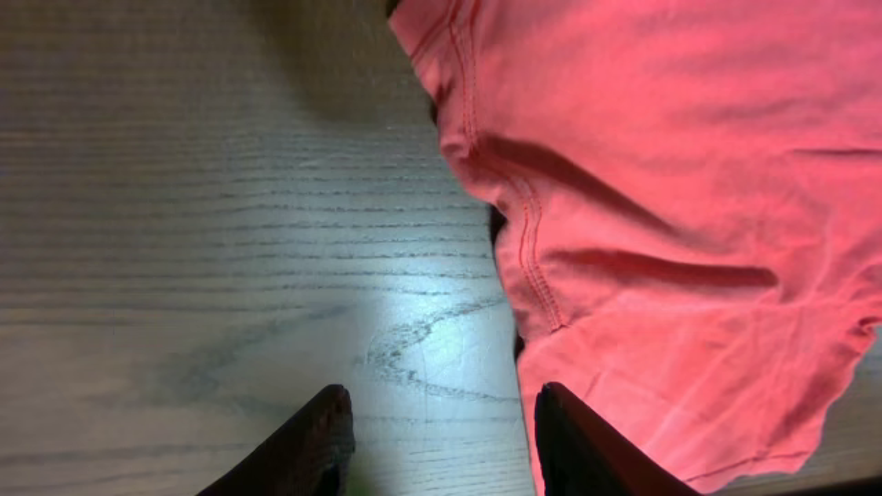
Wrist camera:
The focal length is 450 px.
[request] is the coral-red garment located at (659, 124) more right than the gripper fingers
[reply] yes
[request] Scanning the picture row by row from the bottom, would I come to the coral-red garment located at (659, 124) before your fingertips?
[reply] no
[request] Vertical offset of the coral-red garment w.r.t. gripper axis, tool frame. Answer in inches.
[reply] up: 1.4 inches
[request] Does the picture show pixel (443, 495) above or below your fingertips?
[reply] below
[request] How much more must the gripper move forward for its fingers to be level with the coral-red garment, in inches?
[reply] 4.9 inches
